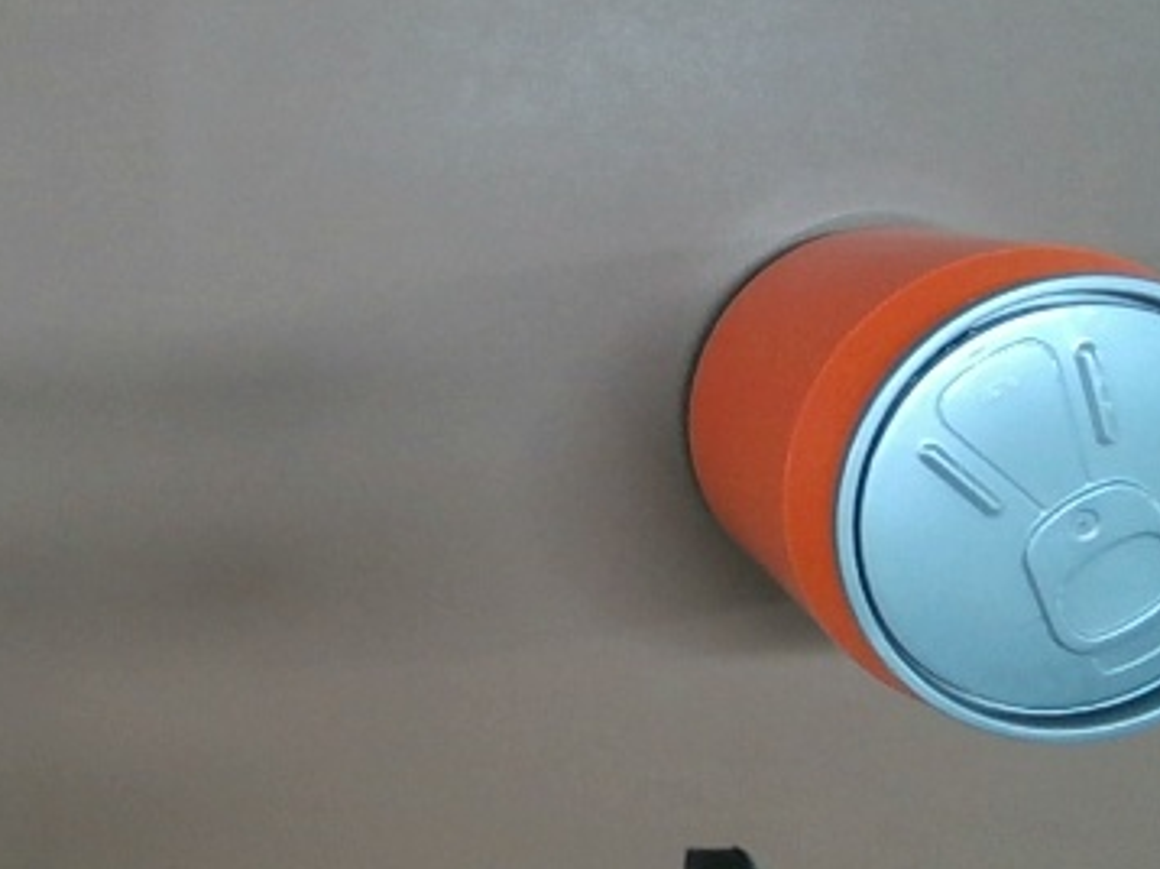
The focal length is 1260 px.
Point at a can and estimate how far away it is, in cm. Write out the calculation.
Location: (1022, 465)
Opposite edges: (889, 682), (1112, 254)
Size in the image = sqrt((1112 - 889)^2 + (682 - 254)^2) = 483 px
Real size ≈ 16.7 cm
Distance = focal length * real size / size in the image = 1260 * 16.7 / 483 = 43.6 cm
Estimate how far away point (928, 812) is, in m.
0.67
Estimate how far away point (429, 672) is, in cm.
66.3
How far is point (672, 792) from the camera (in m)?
0.67
